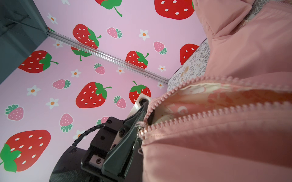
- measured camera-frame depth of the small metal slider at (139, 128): 10 cm
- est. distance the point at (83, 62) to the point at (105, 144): 77 cm
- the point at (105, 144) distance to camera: 14 cm
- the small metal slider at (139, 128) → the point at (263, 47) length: 25 cm
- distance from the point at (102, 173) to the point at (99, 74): 71 cm
